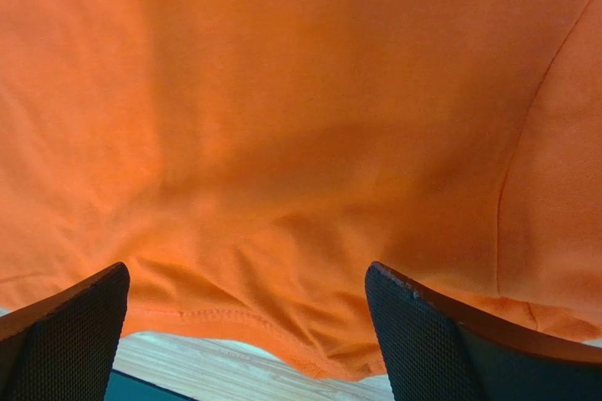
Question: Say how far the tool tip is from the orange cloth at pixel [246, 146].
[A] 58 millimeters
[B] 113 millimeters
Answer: [A] 58 millimeters

